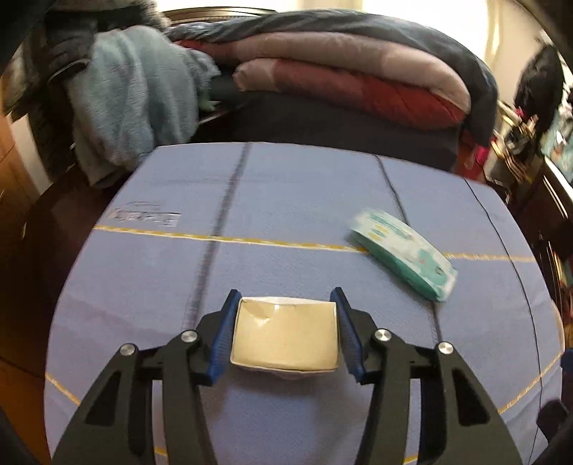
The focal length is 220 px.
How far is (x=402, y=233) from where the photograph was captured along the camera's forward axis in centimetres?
15.7

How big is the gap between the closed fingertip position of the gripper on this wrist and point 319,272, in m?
0.031

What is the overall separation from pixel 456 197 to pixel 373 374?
0.880 feet

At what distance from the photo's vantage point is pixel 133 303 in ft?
0.401

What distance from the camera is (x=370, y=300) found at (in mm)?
136

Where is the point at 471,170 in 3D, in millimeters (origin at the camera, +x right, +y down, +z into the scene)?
(420, -154, 353)

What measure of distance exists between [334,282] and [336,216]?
0.062 meters

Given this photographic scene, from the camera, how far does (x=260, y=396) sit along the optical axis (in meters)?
0.096

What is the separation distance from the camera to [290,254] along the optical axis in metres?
0.157

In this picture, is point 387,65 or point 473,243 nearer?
point 473,243

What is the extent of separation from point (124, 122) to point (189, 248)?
1.023 ft

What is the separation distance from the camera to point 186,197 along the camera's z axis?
0.190 meters

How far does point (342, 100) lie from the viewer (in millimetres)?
368

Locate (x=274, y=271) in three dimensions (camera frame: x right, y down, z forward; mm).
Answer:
(-9, 23, 147)

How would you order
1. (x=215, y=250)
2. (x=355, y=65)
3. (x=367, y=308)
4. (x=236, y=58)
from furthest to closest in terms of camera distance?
1. (x=236, y=58)
2. (x=355, y=65)
3. (x=215, y=250)
4. (x=367, y=308)

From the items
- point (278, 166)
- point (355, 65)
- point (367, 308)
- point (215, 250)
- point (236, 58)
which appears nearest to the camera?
point (367, 308)

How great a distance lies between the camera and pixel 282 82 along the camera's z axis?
409 mm

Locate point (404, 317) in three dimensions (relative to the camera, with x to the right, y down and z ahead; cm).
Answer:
(8.0, 5.5, 12.7)

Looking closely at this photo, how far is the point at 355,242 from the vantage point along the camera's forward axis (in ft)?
0.545

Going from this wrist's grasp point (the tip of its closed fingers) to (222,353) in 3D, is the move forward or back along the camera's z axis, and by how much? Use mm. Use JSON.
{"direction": "back", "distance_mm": 56}

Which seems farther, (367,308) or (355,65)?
(355,65)

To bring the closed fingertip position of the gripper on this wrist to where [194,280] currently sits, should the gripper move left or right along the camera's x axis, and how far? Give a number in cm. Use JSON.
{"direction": "left", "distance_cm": 6.3}

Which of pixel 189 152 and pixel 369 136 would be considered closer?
pixel 189 152

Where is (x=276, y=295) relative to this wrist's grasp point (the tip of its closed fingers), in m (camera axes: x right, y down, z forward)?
(-0.007, 0.002, 0.005)

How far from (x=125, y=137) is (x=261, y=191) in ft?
0.960

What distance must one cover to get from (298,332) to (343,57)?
0.467 m

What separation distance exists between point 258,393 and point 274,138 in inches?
21.61
